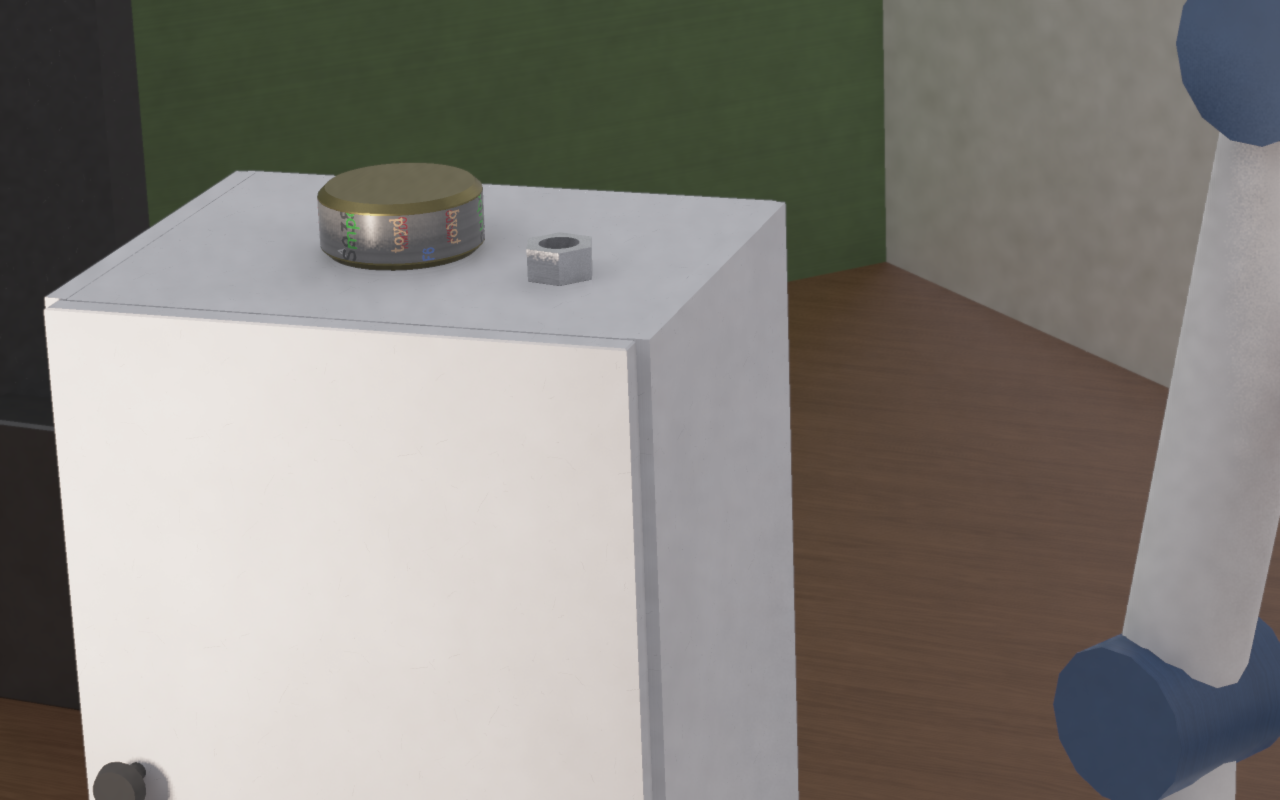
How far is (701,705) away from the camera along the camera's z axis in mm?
1856

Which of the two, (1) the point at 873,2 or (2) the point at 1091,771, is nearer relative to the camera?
(2) the point at 1091,771

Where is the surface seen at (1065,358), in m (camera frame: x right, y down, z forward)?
(0.673, -0.066, 5.777)

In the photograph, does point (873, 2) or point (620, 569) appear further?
point (873, 2)

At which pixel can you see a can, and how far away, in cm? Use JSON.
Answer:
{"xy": [401, 216], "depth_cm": 183.5}

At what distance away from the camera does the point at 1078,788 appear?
430.2 centimetres

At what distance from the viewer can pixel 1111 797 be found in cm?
207.6

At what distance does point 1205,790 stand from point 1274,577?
2.87 metres

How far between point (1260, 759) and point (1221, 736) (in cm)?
235.8

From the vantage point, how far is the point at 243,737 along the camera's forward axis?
6.092 feet

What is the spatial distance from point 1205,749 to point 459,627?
1.583 ft

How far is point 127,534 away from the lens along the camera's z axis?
183.8 cm

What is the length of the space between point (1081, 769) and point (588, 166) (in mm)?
3922

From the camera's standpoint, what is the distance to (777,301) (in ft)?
6.36

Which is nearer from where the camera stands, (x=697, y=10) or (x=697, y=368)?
(x=697, y=368)

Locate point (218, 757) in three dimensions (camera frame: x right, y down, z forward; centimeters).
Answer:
(-21.5, 18.3, 186.5)

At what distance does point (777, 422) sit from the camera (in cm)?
195.6

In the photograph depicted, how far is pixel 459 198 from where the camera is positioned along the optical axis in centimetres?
185.1
